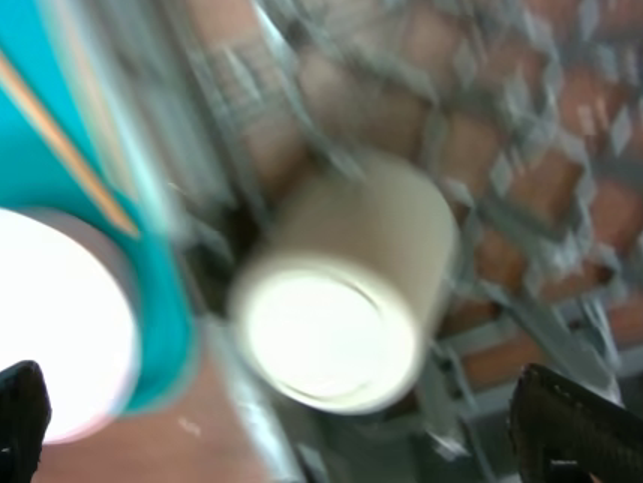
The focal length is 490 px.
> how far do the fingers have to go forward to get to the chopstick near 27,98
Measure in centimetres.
17.2 centimetres.
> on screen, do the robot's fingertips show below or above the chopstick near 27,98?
Below.
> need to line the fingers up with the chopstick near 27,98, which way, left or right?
Left.
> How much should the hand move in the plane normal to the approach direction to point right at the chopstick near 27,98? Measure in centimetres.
Left: 12.7 centimetres; up: 2.2 centimetres.
